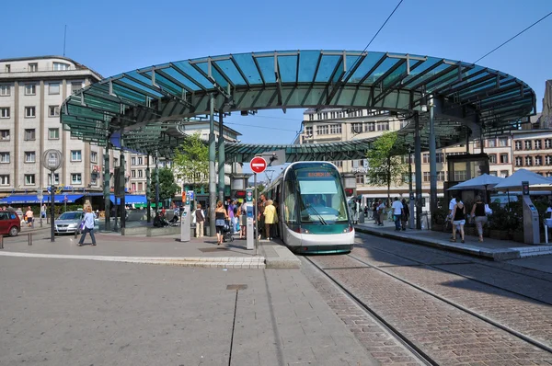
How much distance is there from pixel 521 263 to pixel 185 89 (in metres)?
14.5

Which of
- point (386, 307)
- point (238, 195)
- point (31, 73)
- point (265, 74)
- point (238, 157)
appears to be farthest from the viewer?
point (31, 73)

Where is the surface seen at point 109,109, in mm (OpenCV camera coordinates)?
(-8039, -3541, 21719)

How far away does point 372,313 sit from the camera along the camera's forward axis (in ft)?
22.8

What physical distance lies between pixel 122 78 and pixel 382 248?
12143mm

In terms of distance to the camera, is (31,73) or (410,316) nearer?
(410,316)

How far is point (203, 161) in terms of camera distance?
46688 mm

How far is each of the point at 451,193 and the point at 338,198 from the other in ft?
39.2

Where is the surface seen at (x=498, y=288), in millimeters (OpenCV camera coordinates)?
(4411, 2091, 8906)

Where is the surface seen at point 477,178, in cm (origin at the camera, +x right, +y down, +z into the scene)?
(992, -20, 2203)

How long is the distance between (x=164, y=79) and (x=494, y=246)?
45.9 ft

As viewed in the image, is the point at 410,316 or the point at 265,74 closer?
the point at 410,316

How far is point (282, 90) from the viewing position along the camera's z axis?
20.0m

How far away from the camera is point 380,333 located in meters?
5.88

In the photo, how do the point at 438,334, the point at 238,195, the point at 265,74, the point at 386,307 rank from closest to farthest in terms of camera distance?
the point at 438,334
the point at 386,307
the point at 265,74
the point at 238,195

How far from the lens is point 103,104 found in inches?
843

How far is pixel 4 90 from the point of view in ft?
208

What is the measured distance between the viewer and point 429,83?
19875mm

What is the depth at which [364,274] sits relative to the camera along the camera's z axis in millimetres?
10875

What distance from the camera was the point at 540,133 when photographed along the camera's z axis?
76.7 meters

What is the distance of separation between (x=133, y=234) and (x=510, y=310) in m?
19.9

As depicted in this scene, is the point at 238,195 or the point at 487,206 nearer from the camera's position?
the point at 487,206

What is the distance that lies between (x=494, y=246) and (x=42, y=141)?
205 ft
